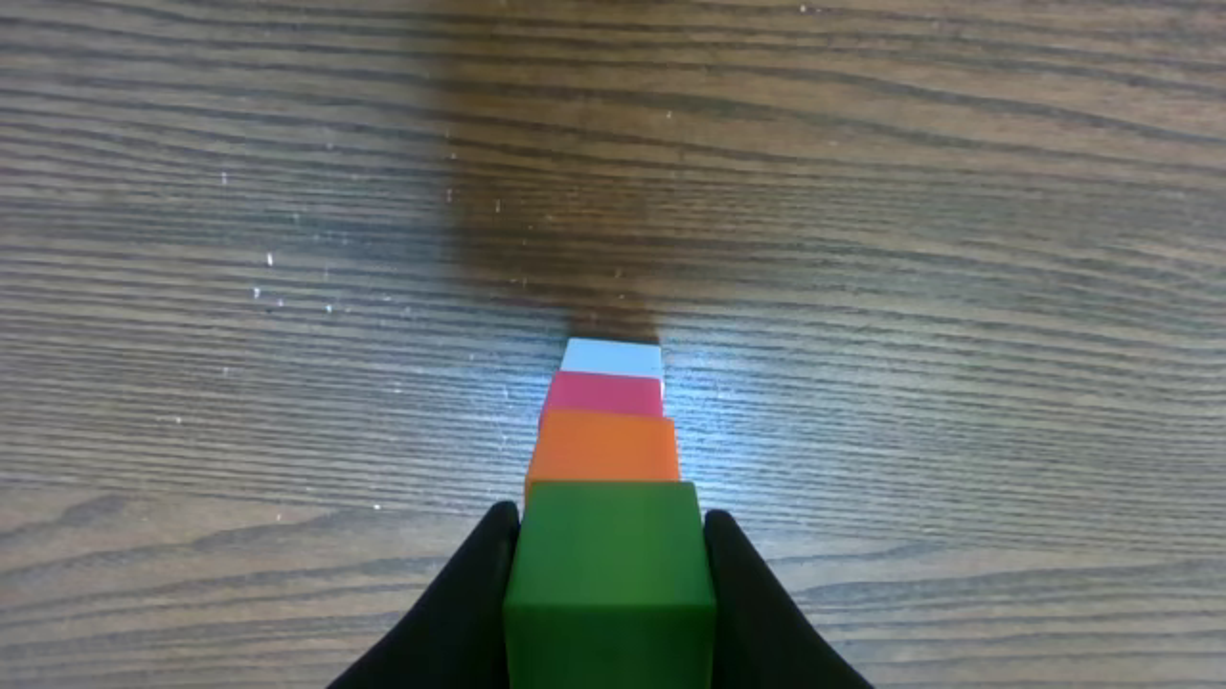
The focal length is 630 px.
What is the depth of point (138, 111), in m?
0.16
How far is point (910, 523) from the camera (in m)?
0.19
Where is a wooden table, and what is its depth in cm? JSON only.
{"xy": [228, 228], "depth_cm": 16.7}
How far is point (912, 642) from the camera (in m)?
0.21
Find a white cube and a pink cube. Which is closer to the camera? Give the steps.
White cube: pixel (612, 358), depth ≈ 16.3 cm
Pink cube: pixel (604, 395), depth ≈ 13.6 cm
Compare the depths: 13.6 < 16.3
Closer: pink cube
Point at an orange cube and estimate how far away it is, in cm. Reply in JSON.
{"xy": [602, 450], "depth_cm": 11.3}
